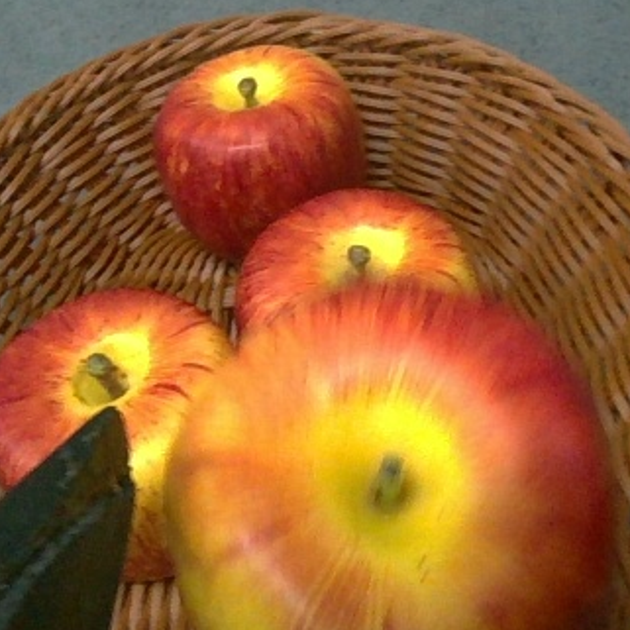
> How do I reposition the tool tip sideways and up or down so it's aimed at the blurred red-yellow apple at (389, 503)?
2 mm left; 5 mm down
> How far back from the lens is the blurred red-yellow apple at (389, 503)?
96 mm
